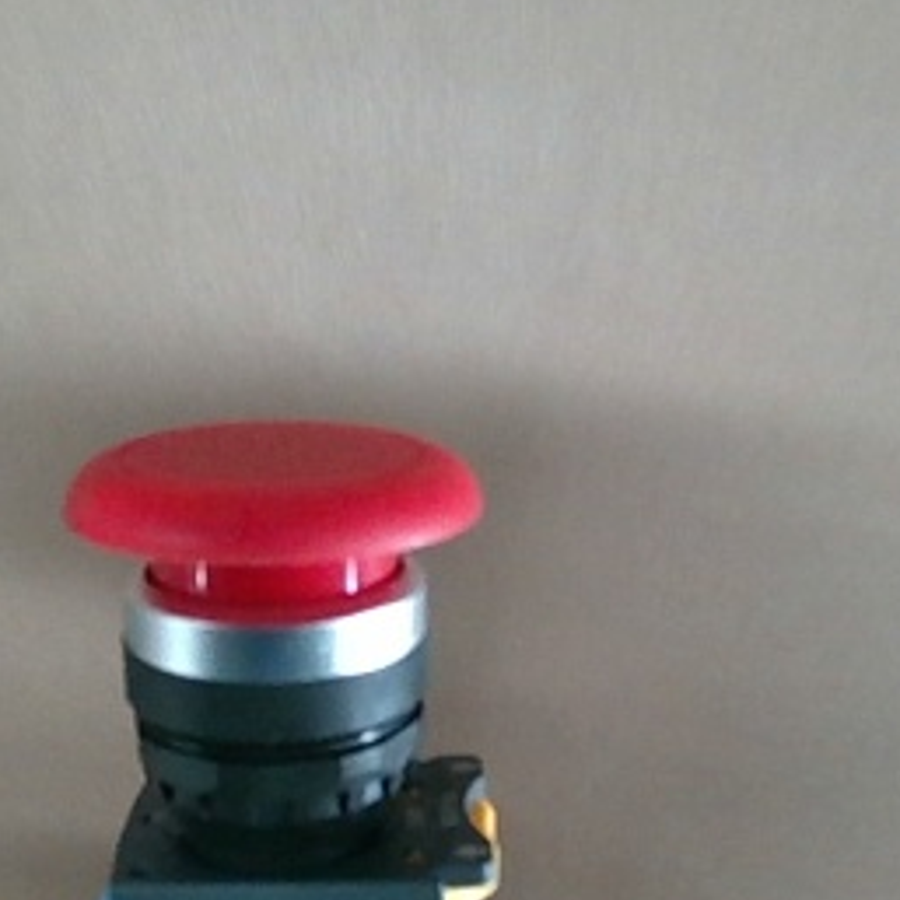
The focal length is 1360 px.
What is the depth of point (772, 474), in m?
0.208
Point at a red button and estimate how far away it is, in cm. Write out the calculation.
Position in the image: (257, 520)
Edge pixels: (68, 521), (474, 521)
Size in the image = 474 - 68 = 406 px
Physical size ~ 3.8 cm
Depth = focal length * physical size / size in the image = 1360 * 3.8 / 406 = 12.7 cm
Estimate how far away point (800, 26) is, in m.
0.197
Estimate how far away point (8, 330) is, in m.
0.203
